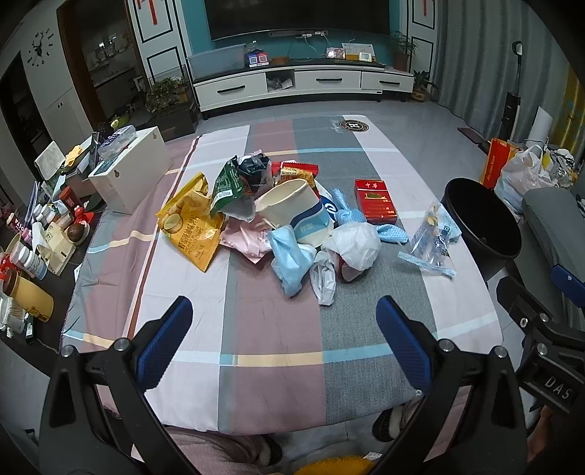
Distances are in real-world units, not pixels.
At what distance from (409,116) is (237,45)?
5.250ft

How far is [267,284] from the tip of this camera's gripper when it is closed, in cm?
17.2

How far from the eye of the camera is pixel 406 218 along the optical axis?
344 millimetres

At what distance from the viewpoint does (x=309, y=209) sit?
0.26 meters

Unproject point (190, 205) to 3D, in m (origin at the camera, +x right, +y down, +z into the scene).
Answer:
(-0.141, -0.044, 0.318)

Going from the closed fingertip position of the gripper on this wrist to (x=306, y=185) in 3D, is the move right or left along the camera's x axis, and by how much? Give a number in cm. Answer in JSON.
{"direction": "right", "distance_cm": 2.6}

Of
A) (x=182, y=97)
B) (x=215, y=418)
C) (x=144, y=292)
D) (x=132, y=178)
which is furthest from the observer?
(x=182, y=97)

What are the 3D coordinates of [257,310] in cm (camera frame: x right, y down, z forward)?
(-3.4, 9.6, 27.6)

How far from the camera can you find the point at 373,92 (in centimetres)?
168.7

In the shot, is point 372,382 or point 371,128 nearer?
point 372,382

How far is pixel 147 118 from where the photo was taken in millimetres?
2228

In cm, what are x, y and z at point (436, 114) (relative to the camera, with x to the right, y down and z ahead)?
(156.4, -123.9, 165.3)

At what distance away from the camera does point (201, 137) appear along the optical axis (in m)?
0.59

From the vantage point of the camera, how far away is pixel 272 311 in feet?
0.90

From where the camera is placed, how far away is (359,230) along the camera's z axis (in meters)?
0.26

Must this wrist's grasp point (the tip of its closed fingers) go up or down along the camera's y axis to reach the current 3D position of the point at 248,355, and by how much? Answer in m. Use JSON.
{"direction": "down", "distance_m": 0.110}

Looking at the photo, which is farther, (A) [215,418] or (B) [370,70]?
(B) [370,70]

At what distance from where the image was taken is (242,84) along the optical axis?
1.53m

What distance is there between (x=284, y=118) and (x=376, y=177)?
1.41 metres

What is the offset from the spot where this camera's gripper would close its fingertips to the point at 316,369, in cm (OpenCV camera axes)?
(3.8, 12.0, 9.3)

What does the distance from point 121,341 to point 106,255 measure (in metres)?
0.41

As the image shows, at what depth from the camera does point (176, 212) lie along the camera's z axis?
321 millimetres

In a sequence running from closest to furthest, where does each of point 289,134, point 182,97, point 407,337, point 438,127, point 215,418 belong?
point 407,337, point 215,418, point 289,134, point 438,127, point 182,97

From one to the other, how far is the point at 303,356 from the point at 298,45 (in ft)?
7.43

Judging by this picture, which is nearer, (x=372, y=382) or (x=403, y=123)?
(x=372, y=382)

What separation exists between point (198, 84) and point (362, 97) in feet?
4.87

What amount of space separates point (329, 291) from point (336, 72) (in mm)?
1978
